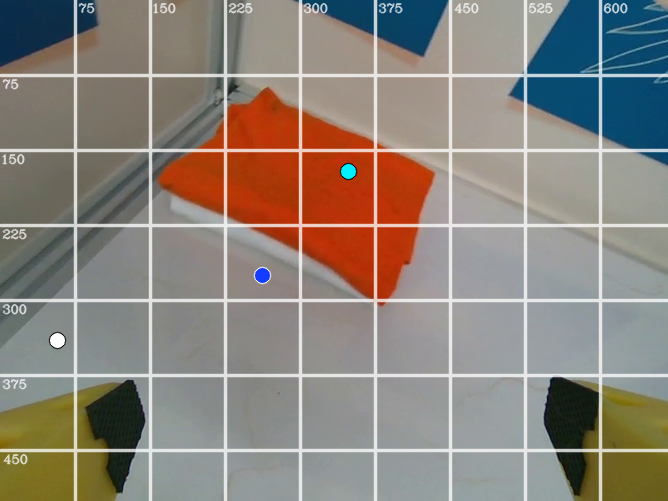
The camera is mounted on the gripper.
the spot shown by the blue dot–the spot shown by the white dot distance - 7 inches
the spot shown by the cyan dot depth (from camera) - 18 inches
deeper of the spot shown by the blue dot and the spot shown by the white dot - the spot shown by the blue dot
